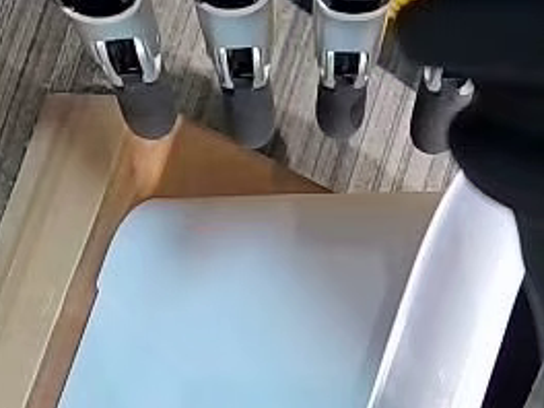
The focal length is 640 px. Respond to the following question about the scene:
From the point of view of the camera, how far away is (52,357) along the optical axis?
1.365 feet

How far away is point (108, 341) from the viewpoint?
388 millimetres

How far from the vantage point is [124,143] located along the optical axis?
442 mm

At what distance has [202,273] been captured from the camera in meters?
0.325

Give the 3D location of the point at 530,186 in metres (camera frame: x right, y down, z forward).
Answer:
(0.025, -0.002, 0.061)

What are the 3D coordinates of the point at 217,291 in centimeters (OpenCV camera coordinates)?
(-2.6, 4.2, 30.6)

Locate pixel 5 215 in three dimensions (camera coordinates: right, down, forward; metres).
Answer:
(-0.244, 0.012, 0.594)

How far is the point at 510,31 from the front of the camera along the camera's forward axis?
5.6 centimetres

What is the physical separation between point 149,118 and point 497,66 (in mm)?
122

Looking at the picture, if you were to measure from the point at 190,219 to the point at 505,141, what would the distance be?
30.8 centimetres

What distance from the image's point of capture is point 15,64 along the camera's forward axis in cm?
60.1

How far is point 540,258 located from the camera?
2.55 inches

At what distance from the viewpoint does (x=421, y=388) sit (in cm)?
16.0

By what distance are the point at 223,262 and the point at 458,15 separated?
25.9 centimetres

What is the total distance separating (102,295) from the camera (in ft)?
1.366
